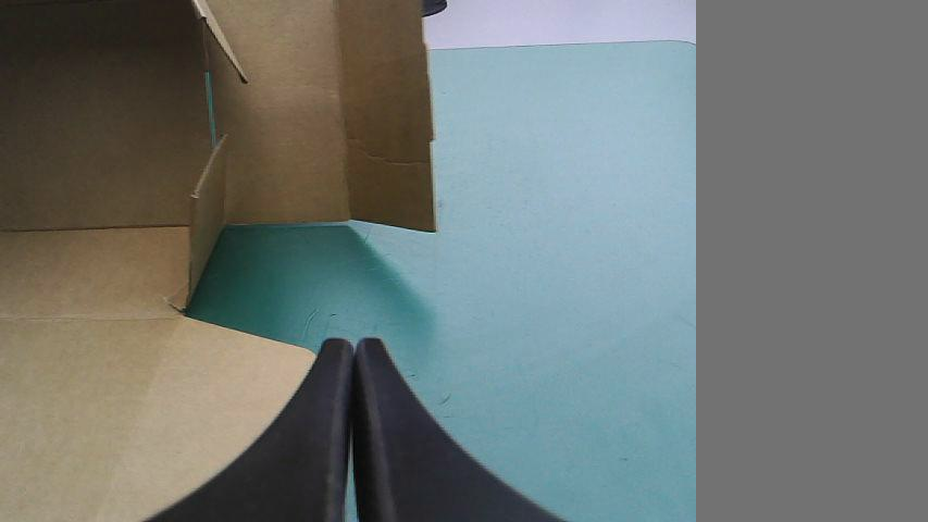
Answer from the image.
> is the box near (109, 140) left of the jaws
yep
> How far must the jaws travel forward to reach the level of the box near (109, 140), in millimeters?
approximately 303 millimetres
